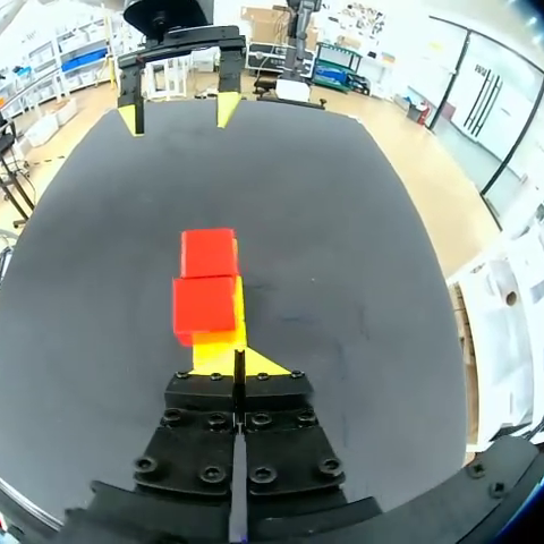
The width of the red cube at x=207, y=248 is 3 cm.
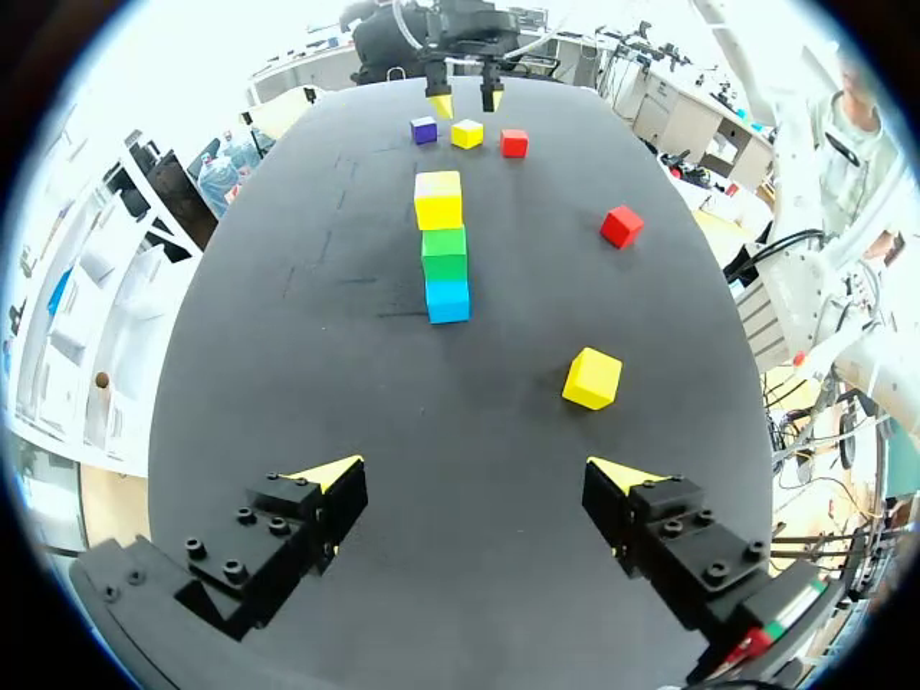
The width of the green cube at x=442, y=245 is 3 cm.
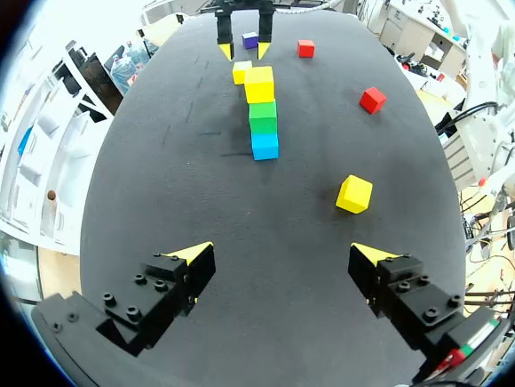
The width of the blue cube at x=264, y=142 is 3 cm.
